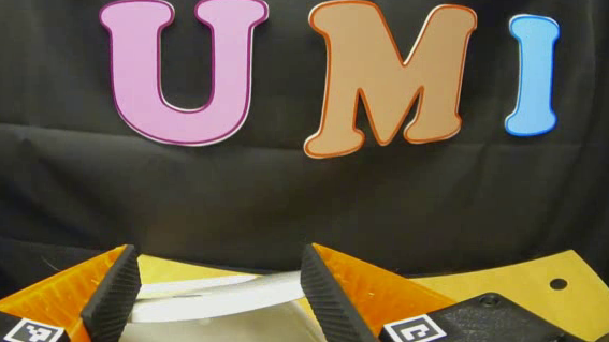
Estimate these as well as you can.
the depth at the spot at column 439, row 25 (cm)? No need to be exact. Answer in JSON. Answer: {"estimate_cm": 52}
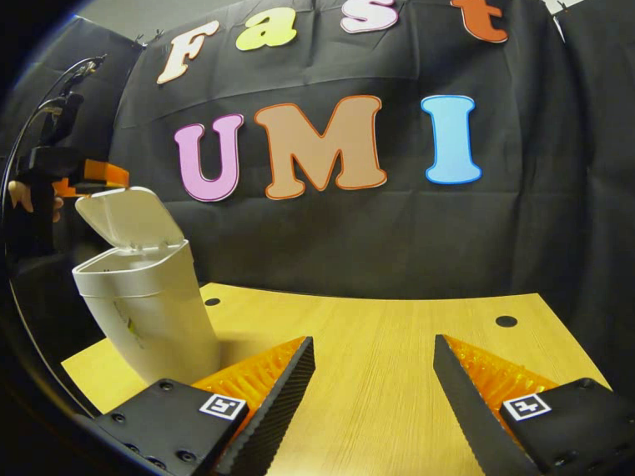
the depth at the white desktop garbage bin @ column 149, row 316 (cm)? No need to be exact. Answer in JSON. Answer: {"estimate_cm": 32}
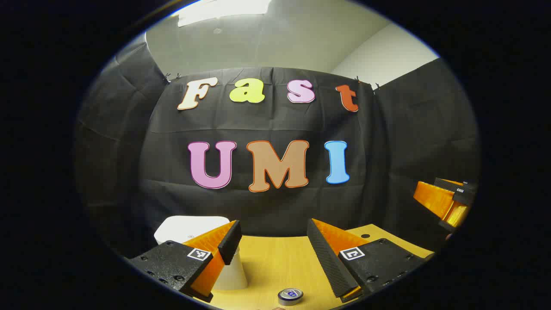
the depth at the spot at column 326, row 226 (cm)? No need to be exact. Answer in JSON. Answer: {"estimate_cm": 12}
